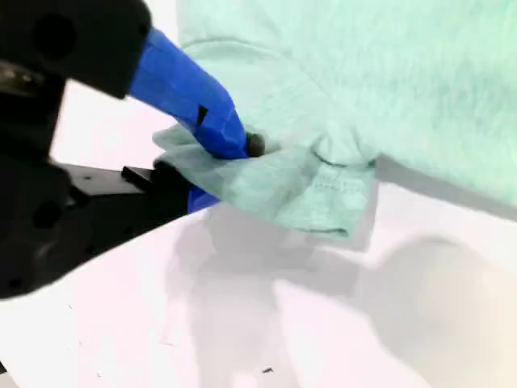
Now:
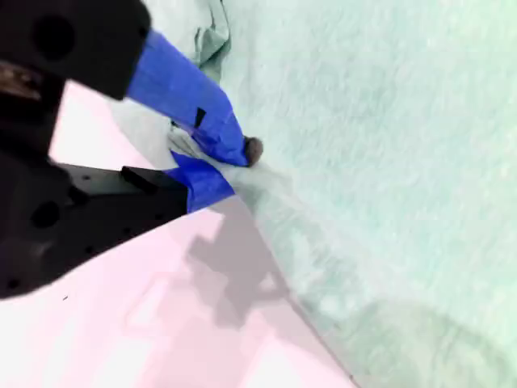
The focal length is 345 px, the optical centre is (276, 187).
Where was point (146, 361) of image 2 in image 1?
out of view
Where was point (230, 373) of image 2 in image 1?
out of view
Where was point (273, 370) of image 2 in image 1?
out of view
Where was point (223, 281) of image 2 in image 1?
out of view
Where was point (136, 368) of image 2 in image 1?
out of view
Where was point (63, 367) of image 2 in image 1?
out of view
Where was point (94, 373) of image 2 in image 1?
out of view
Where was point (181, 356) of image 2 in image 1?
out of view
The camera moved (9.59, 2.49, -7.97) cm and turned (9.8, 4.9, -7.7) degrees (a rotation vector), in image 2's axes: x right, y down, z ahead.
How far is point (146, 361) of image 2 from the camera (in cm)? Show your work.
Same point in image 1: out of view, so can't triangulate
Depth by eye ≈ 15.7 cm
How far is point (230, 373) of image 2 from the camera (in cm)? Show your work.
Same point in image 1: out of view, so can't triangulate
Depth by eye ≈ 13.5 cm
